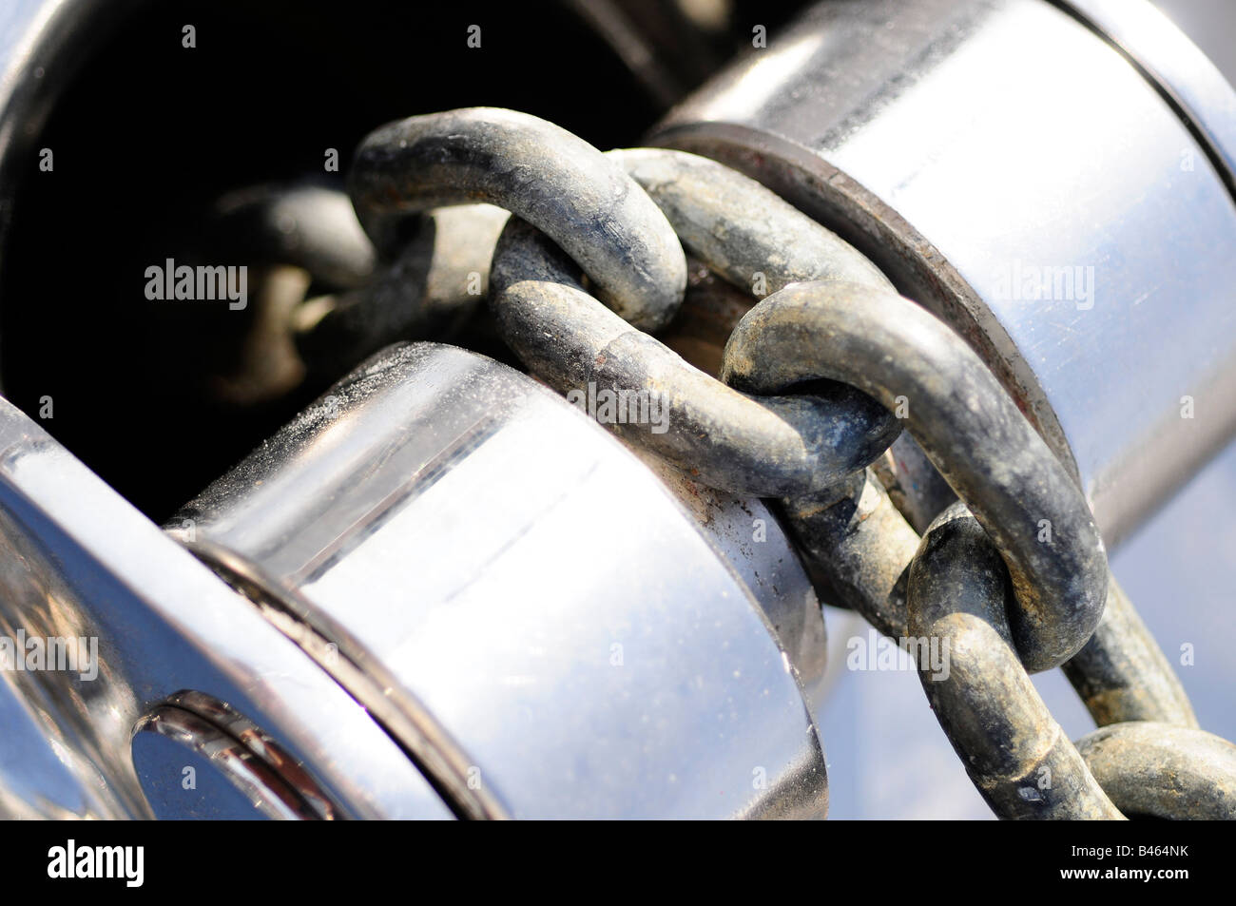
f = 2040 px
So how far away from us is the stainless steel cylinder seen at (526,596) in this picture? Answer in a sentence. From where the picture was taken, the stainless steel cylinder seen at (526,596) is about 23.5 cm away.
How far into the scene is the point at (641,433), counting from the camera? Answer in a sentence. The point at (641,433) has a depth from the camera of 24.5 cm.
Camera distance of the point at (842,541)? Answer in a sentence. From the lens, the point at (842,541) is about 26.1 cm away.
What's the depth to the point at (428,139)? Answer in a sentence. The z-distance from the camera to the point at (428,139) is 26.5 cm.
